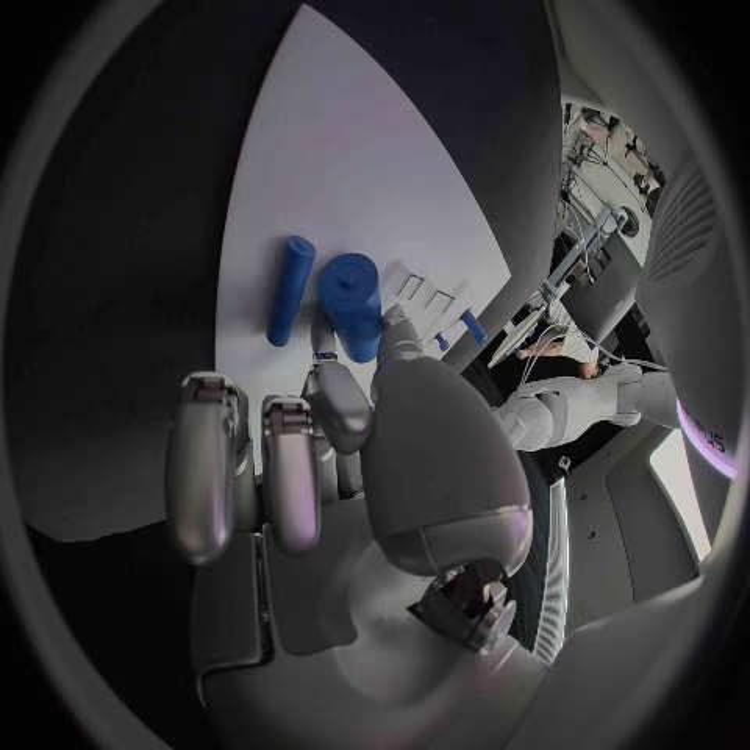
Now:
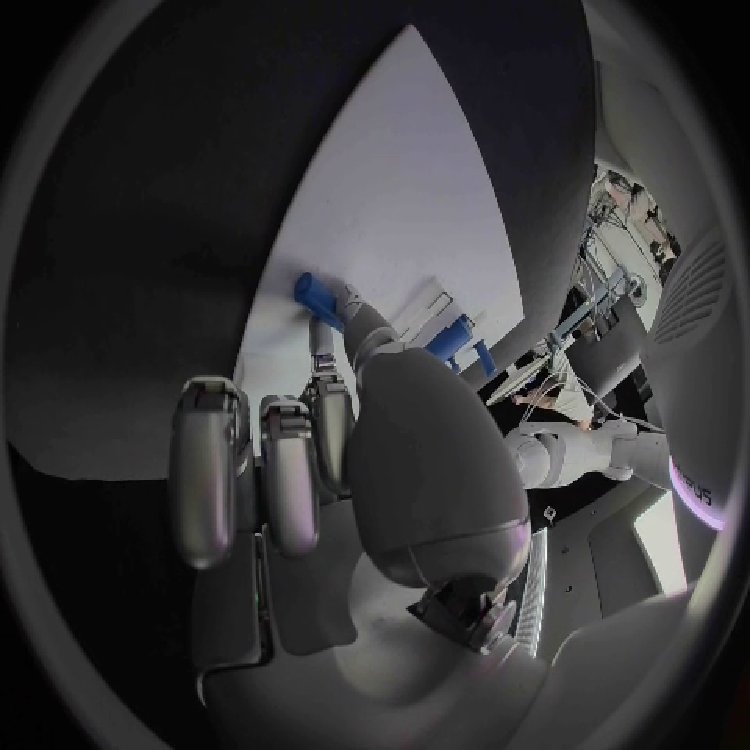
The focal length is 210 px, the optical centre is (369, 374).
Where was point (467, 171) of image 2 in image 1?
[414, 142]
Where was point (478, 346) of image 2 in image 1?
[465, 316]
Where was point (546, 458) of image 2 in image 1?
[548, 418]
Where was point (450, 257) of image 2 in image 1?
[414, 236]
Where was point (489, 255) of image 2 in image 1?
[459, 223]
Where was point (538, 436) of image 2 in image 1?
[539, 396]
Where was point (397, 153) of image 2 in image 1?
[326, 149]
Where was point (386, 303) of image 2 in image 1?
hidden
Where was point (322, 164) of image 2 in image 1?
[248, 189]
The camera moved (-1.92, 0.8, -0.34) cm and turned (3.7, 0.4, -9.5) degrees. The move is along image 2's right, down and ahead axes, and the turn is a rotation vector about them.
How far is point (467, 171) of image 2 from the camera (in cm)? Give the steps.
Same point in image 1: (414, 142)
Lens distortion: too large to triangulate
Estimated depth ≈ 9.3 cm
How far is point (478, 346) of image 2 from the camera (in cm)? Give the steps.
Same point in image 1: (465, 316)
Lens distortion: too large to triangulate
Estimated depth ≈ 28.2 cm
